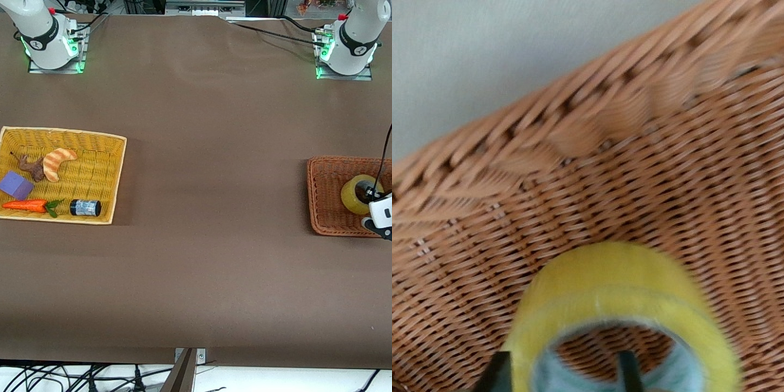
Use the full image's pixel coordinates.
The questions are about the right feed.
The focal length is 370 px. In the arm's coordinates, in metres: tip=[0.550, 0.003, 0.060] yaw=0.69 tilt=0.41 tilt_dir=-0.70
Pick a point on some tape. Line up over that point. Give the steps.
Tape: pixel (624, 319)
Where the gripper would land: (561, 298)
Gap right in the picture ≈ 0.027 m
Gap up in the picture ≈ 0.027 m, after correcting for the viewing angle (in raw pixels, the point is below the landing spot)
Picture right, in the arm's axes = (cos(yaw), sin(yaw)) = (cos(0.69), sin(0.69)) = (0.771, 0.637)
Picture up, in the arm's axes = (-sin(yaw), cos(yaw)) = (-0.637, 0.771)
Move = gap right × picture right + gap up × picture up = 0.027 × (0.771, 0.637) + 0.027 × (-0.637, 0.771) = (0.004, 0.038) m
Target = tip + move = (0.550, 0.003) + (0.004, 0.038) = (0.554, 0.041) m
Length of the move = √(0.004² + 0.038²) = 0.038 m
Lined up before the move (within 0.02 m)? 0.038 ≥ 0.02, so no
